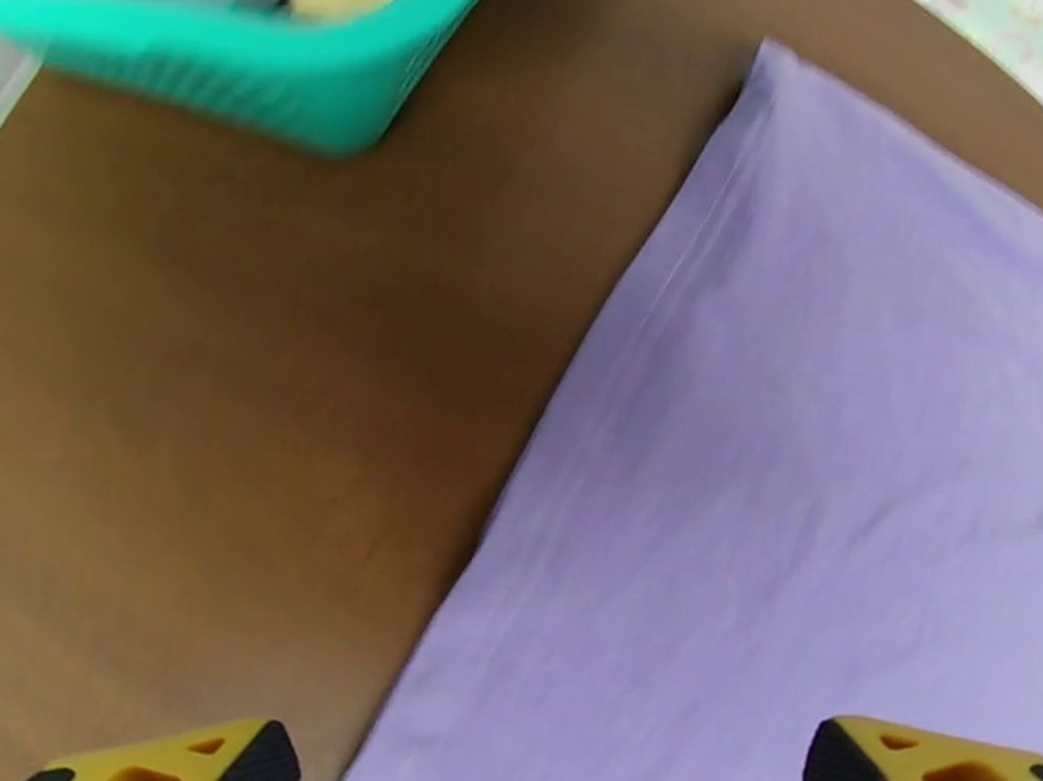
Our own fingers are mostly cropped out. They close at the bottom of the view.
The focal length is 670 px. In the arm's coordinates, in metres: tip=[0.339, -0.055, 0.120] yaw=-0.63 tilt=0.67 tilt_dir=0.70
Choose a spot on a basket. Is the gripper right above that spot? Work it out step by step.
Basket: at (275, 79)
Going straight down, the gripper lands at: (503, 641)
Gap right in the image: about -0.062 m
Gap up in the image: about 0.122 m
Image right, in the arm's axes = (cos(yaw), sin(yaw)) = (cos(-0.63), sin(-0.63)) = (0.808, -0.589)
Image up, in the arm's axes = (-sin(yaw), cos(yaw)) = (0.589, 0.808)
Move = gap right * image right + gap up * image up = -0.062 * (0.808, -0.589) + 0.122 * (0.589, 0.808) = (0.022, 0.135) m
Target = tip + move = (0.339, -0.055) + (0.022, 0.135) = (0.361, 0.080) m
Distance to move = sqrt(0.022^2 + 0.135^2) = 0.137 m
Lined up (within 0.02 m)? 0.137 >= 0.02, so no
